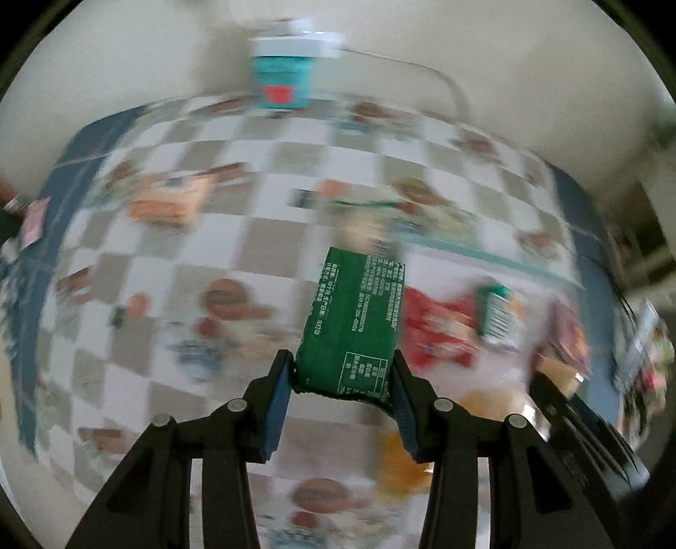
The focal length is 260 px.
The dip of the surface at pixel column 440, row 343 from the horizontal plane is 23°.
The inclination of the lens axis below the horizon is 68°.
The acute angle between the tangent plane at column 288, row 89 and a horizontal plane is 82°.
